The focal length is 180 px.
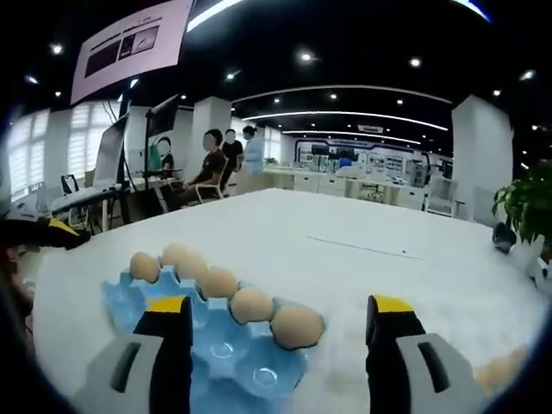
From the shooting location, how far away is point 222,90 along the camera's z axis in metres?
3.61

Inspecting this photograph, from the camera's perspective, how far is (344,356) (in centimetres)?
11.1

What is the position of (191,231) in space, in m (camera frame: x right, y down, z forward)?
(-0.215, 0.044, 0.412)

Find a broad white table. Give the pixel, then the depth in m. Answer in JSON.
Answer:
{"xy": [371, 267], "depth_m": 0.284}

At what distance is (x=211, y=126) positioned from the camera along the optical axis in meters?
3.72

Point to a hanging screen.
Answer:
(129,39)

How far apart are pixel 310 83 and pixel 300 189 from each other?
101.28 inches

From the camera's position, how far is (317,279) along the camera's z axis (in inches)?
10.10

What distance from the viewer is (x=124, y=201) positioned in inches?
19.34

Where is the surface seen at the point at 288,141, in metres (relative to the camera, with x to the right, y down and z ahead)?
(0.323, -2.438, 5.845)

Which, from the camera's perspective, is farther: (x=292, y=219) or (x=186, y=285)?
(x=292, y=219)

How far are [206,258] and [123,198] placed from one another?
1.573ft

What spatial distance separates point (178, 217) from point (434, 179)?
3147 millimetres

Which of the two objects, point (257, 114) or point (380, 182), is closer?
point (380, 182)

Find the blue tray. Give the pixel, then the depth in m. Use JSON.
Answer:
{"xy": [220, 354], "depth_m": 0.101}

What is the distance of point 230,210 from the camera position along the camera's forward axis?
24.14 inches

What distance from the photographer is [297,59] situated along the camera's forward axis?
245.0 centimetres

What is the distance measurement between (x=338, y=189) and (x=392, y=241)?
7.294 ft

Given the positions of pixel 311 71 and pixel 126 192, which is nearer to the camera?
pixel 126 192

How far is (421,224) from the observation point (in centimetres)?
51.5
